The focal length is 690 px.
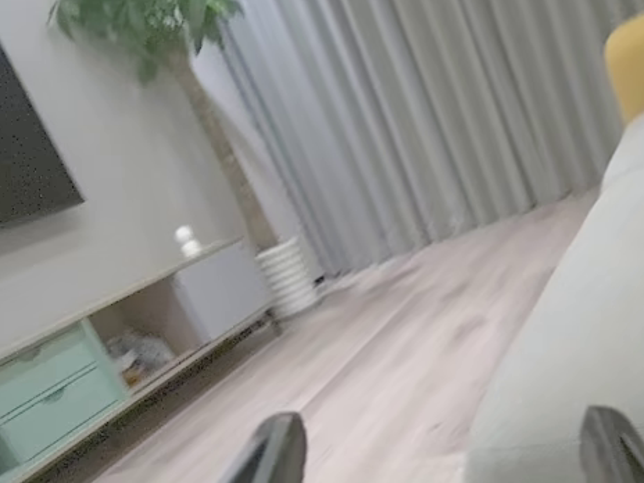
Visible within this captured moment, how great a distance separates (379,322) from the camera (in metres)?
2.615

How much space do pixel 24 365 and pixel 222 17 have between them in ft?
6.124

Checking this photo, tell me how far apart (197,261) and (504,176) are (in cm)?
167.4

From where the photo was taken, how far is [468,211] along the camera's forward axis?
148.84 inches

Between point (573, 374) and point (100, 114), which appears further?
point (100, 114)

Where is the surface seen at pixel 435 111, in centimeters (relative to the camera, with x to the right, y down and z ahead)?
(60.2, -67.2, 373.6)

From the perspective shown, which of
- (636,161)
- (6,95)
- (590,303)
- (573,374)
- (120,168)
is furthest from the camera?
(120,168)

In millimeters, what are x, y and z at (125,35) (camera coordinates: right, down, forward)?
(-845, -886, 3422)

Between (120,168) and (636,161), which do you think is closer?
(636,161)

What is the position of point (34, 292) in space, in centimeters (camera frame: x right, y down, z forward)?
(-104.6, 20.0, 271.5)

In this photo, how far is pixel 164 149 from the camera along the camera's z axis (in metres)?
3.547

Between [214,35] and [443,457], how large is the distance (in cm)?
253.8

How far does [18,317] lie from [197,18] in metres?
1.512

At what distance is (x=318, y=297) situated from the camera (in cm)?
375.0

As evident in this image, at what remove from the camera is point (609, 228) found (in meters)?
0.970

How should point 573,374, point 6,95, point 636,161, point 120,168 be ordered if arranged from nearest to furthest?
point 573,374, point 636,161, point 6,95, point 120,168

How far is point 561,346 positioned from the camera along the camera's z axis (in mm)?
631

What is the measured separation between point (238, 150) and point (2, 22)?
4.093ft

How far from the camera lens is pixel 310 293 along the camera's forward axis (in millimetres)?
3595

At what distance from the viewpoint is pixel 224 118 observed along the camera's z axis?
3943mm

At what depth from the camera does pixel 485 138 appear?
143.40 inches

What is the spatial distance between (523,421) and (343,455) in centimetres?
103.5

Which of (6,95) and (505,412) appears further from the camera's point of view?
(6,95)
